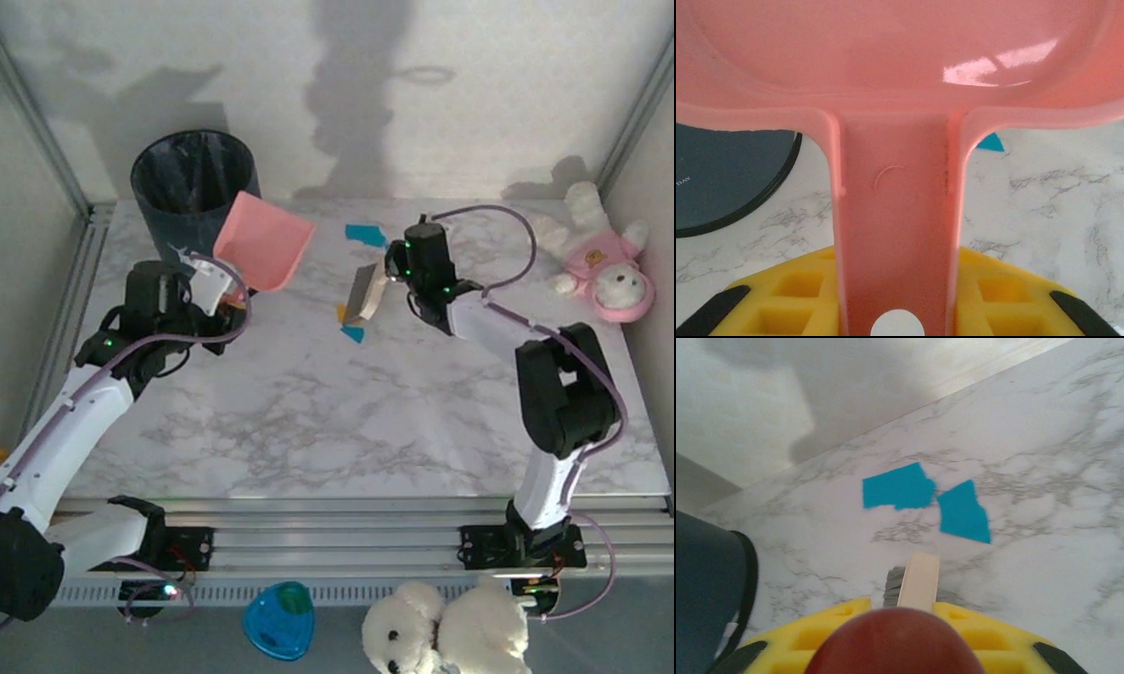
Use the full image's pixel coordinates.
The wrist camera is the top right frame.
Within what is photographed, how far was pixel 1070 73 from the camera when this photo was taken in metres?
0.081

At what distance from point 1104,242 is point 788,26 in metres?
0.365

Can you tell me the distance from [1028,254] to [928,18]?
28.9cm

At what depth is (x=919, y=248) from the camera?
0.064 m

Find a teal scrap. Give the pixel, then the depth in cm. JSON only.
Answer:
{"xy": [990, 143], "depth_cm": 36.2}

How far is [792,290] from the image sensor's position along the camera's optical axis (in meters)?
0.070

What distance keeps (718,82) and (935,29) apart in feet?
0.208

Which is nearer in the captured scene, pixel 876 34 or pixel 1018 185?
pixel 876 34

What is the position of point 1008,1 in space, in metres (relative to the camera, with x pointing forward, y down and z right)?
(0.083, -0.048, 0.031)

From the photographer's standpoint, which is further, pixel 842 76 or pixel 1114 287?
pixel 1114 287

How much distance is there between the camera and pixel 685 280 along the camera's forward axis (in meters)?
0.282

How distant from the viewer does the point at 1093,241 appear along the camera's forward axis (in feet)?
1.037

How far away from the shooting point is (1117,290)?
296 mm

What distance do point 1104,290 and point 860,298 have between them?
0.329 meters

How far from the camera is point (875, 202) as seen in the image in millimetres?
61

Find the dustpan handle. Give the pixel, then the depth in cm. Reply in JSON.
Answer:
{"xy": [895, 236], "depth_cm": 6.3}

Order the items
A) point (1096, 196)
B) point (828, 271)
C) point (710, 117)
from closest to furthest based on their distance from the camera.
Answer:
1. point (710, 117)
2. point (828, 271)
3. point (1096, 196)

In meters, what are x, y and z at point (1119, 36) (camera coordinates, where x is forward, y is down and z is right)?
(0.074, -0.033, 0.056)

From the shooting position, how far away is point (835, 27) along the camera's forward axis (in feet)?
0.279
